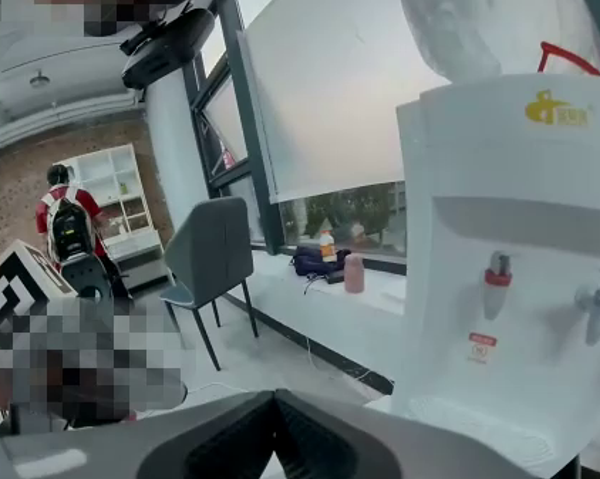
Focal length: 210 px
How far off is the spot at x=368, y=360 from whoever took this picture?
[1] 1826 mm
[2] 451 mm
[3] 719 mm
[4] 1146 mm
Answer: 3
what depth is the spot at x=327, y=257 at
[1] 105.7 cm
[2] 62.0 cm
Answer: 1
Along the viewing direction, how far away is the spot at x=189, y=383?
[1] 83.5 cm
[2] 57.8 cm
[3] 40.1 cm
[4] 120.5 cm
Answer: 1
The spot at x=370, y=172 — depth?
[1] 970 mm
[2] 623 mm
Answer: 1
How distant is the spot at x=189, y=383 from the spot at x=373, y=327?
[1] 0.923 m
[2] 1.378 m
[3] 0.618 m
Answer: 1
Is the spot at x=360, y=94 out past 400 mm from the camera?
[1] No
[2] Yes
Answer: 2
